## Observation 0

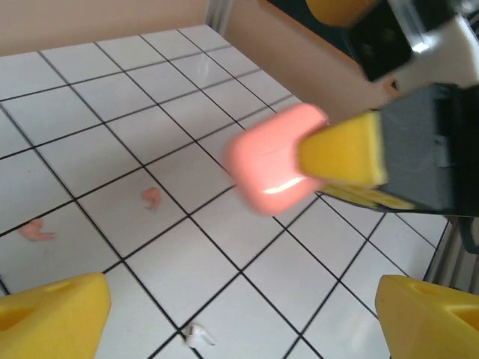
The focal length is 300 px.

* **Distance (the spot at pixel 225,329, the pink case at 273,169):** 25.2 centimeters.
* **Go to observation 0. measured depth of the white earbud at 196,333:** 30.2 centimeters.
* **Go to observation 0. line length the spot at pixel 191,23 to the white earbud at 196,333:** 70.0 centimeters.
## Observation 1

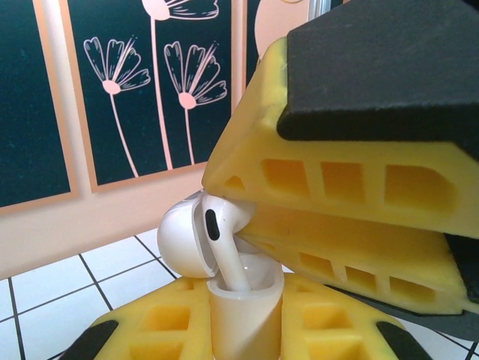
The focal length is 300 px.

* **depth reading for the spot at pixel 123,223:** 56.9 centimeters.
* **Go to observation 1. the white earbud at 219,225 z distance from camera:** 7.4 centimeters.
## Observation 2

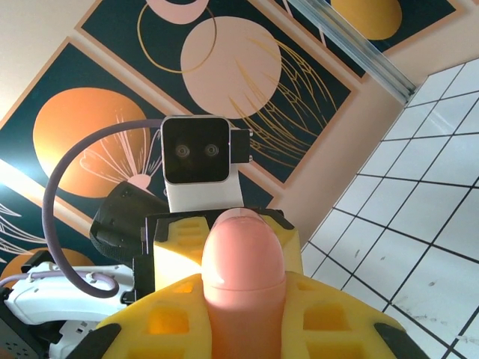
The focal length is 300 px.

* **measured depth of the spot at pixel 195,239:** 13.1 centimeters.
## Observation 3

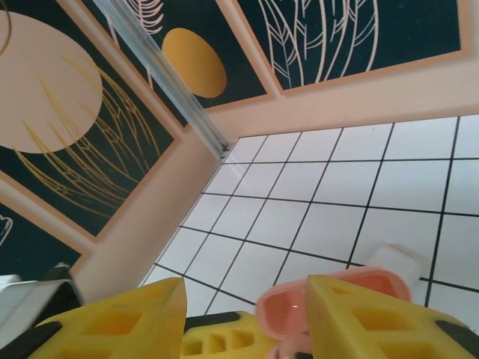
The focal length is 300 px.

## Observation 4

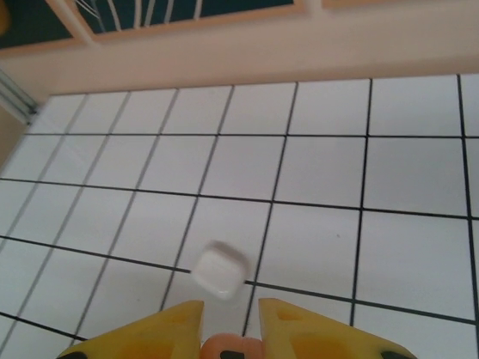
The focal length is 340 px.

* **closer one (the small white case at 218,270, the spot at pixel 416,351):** The spot at pixel 416,351.
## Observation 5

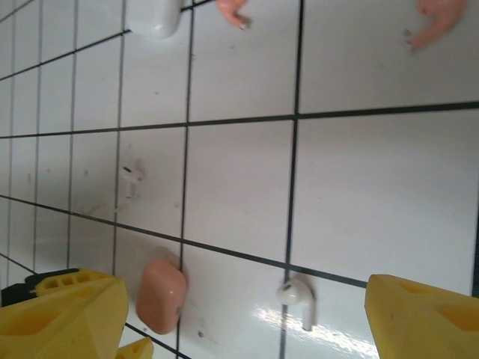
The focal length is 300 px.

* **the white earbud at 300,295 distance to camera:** 18.4 centimeters.
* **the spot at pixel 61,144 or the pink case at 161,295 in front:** The pink case at 161,295.
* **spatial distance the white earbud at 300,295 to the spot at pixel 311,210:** 5.4 centimeters.
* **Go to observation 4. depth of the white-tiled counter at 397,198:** 37.0 centimeters.
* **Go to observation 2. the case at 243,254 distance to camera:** 7.2 centimeters.
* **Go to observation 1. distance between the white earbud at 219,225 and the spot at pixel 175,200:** 57.8 centimeters.
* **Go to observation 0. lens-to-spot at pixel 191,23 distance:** 73.0 centimeters.
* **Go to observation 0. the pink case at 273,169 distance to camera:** 13.9 centimeters.
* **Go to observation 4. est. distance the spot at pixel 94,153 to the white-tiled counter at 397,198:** 44.9 centimeters.
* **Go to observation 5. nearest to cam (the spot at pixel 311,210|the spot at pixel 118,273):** The spot at pixel 311,210.
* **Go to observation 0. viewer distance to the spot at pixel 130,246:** 34.8 centimeters.
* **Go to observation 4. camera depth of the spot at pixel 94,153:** 54.7 centimeters.
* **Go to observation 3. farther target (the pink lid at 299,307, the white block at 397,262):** The white block.
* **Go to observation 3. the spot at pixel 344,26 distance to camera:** 47.5 centimeters.
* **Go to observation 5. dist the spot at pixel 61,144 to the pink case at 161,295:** 26.1 centimeters.
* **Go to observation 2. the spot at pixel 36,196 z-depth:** 70.2 centimeters.
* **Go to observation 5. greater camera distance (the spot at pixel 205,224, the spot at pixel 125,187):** The spot at pixel 125,187.
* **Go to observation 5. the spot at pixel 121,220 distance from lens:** 30.6 centimeters.
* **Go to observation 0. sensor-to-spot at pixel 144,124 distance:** 47.2 centimeters.
